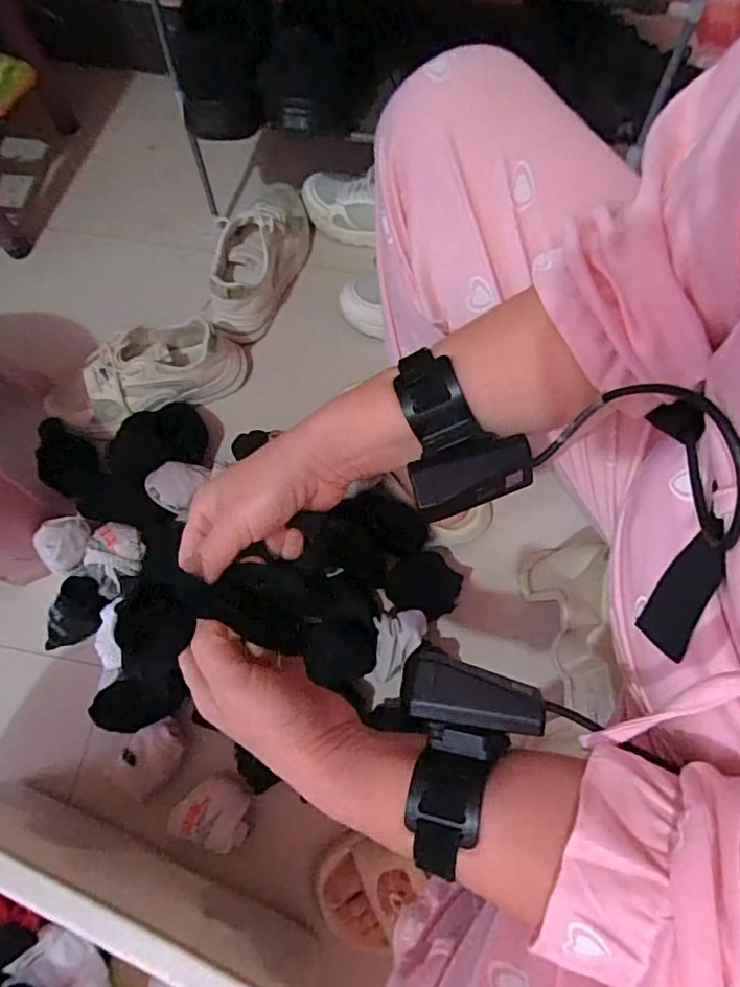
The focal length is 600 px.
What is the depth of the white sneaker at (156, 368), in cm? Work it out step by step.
Opposite edges: (88, 402), (248, 353)
True size across the view ≈ 21.6 cm
Apparent size = √((248 - 88)² + (402 - 353)²) = 167 px
Depth = focal length × true size / apparent size = 600 × 21.6 / 167 = 77.6 cm
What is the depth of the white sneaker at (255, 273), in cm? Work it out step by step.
Opposite edges: (295, 190), (218, 329)
True size across the view ≈ 22.3 cm
Apparent size = √((295 - 218)² + (329 - 190)²) = 159 px
Depth = focal length × true size / apparent size = 600 × 22.3 / 159 = 84.2 cm
